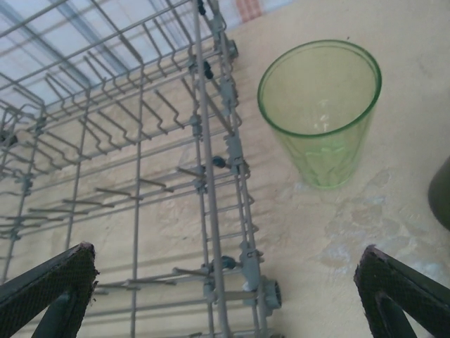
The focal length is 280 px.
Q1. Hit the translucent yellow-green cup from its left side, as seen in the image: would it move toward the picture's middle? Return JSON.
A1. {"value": "no"}

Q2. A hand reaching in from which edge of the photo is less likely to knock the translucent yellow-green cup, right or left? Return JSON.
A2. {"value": "left"}

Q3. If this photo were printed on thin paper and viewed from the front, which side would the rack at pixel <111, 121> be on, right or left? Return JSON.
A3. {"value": "left"}

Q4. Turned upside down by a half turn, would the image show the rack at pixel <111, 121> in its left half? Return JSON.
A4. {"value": "no"}

